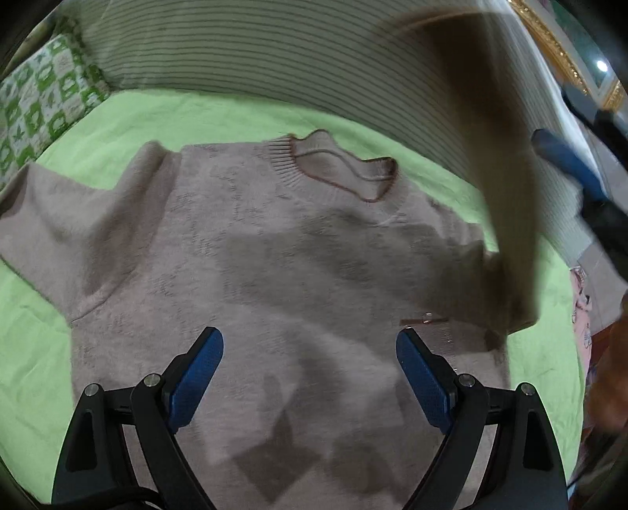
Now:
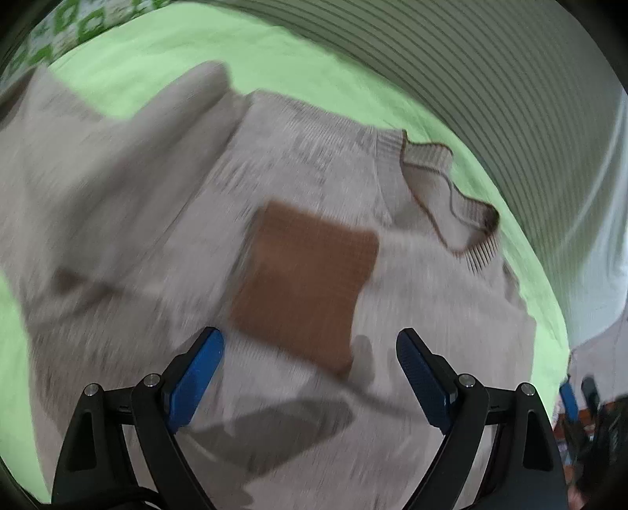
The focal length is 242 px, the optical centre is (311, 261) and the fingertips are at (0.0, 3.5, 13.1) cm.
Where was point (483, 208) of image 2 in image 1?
[382, 163]
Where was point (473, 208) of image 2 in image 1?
[373, 166]
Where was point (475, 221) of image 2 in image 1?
[378, 175]
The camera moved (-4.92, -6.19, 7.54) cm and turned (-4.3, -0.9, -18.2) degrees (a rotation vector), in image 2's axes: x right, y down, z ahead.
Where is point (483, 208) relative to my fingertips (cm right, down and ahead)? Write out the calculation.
In image 1: (382, 163)
Lens distortion: too large to triangulate
Depth ~ 19.6 cm
Right of the camera ~ 17.5 cm
Down from the camera ~ -5.4 cm
From the fingertips = (right, down, depth) - fingertips = (17.5, -5.4, 19.6) - (0.0, 3.5, 13.1) = (17.5, -8.9, 6.5) cm
Between the fingers? no
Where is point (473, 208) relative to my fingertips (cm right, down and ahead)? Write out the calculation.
In image 1: (373, 166)
Lens distortion: too large to triangulate
Depth ~ 19.7 cm
Right of the camera ~ 16.1 cm
Down from the camera ~ -5.3 cm
From the fingertips = (right, down, depth) - fingertips = (16.1, -5.3, 19.7) - (0.0, 3.5, 13.1) = (16.1, -8.8, 6.6) cm
Between the fingers? no
